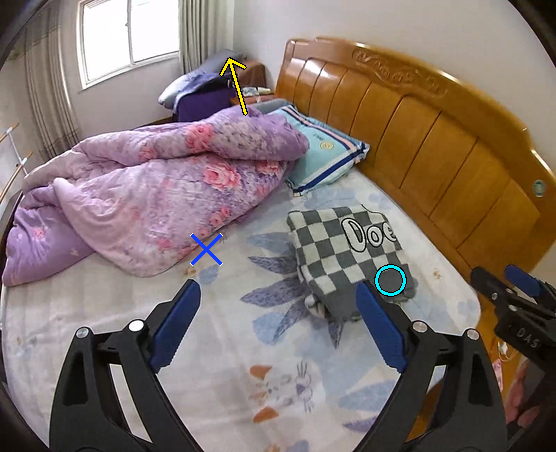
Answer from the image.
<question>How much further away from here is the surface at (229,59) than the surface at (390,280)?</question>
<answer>115.2 centimeters.</answer>
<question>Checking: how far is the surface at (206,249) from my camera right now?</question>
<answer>59.1 centimeters.</answer>
